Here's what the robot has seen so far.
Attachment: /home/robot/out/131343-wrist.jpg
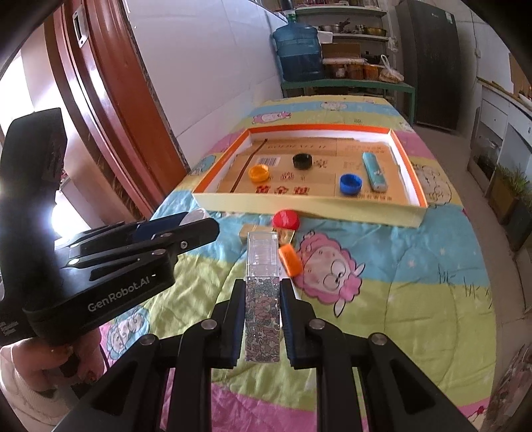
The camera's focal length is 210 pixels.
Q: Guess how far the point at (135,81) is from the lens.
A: 23.3cm
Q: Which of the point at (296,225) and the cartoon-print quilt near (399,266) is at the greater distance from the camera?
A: the point at (296,225)
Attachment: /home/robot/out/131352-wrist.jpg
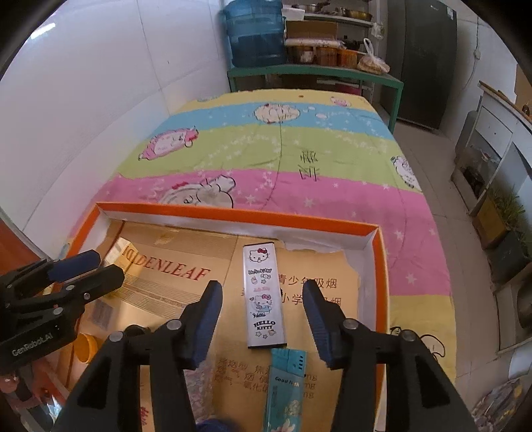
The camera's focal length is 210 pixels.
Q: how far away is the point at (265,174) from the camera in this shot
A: 22.7cm
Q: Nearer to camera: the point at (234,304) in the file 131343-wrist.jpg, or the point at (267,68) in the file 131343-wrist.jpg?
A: the point at (234,304) in the file 131343-wrist.jpg
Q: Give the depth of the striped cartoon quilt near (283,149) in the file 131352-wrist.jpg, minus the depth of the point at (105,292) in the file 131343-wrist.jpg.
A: 19.3cm
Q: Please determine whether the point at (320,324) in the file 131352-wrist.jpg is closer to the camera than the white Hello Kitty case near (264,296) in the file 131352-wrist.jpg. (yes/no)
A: yes
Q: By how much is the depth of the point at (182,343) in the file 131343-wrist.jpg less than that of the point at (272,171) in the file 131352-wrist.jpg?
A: 16.3cm
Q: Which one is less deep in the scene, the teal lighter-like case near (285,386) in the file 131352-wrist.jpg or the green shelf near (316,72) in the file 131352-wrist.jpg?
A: the teal lighter-like case
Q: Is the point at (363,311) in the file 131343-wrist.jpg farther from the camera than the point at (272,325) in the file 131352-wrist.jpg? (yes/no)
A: yes
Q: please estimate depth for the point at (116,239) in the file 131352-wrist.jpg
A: 19.0cm
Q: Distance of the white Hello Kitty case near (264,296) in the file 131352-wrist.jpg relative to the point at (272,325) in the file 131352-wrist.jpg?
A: 2.1cm
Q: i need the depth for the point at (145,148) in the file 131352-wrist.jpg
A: 32.1cm
